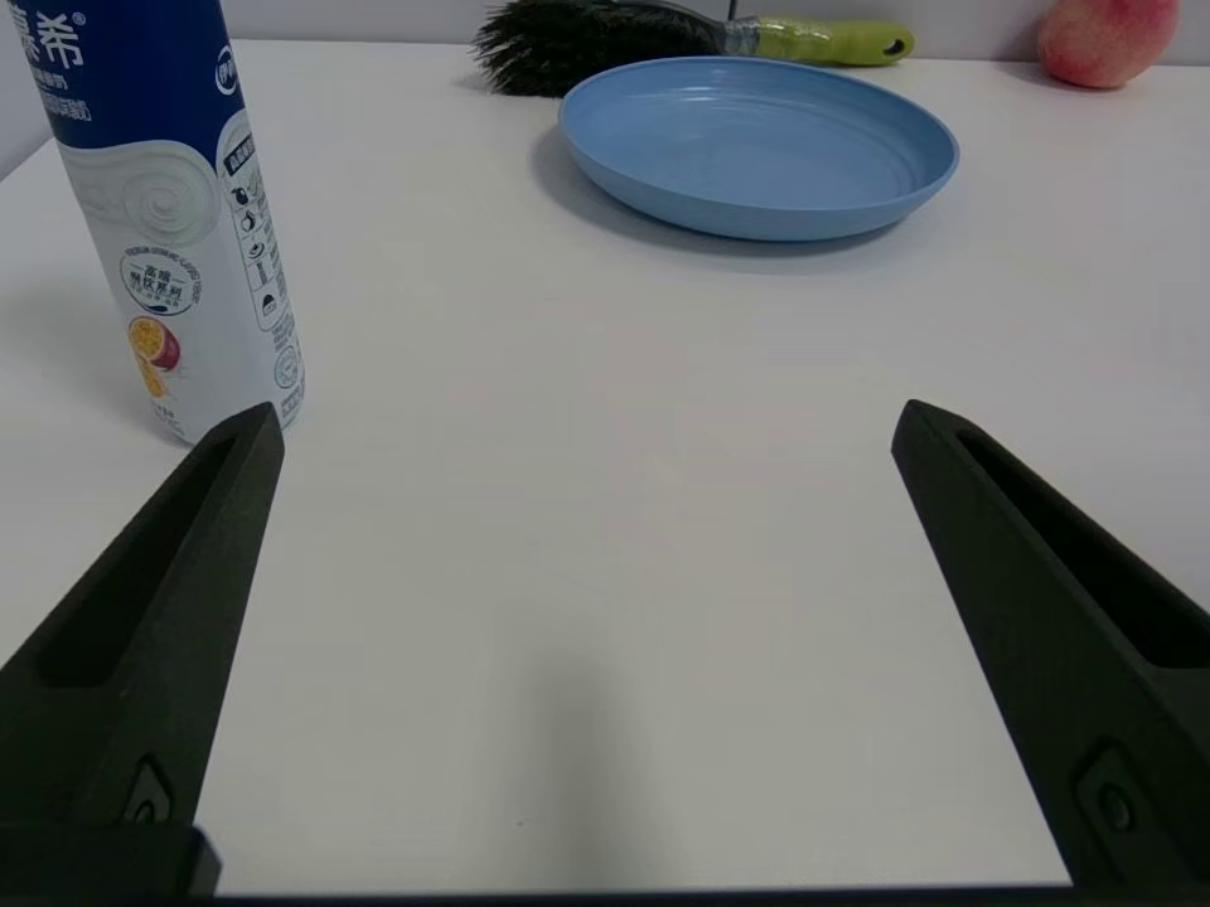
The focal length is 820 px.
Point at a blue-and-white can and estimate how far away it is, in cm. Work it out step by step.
Pixel: (160, 214)
Endpoints: (88, 228), (263, 184)
Span in the image = √((263 − 88)² + (228 − 184)²) = 180 px
Actual span ≈ 4.7 cm
Distance from the camera = focal length × actual span / span in the image = 820 × 4.7 / 180 = 21.4 cm
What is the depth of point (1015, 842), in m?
0.174
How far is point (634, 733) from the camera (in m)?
0.193
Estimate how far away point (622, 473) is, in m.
0.261
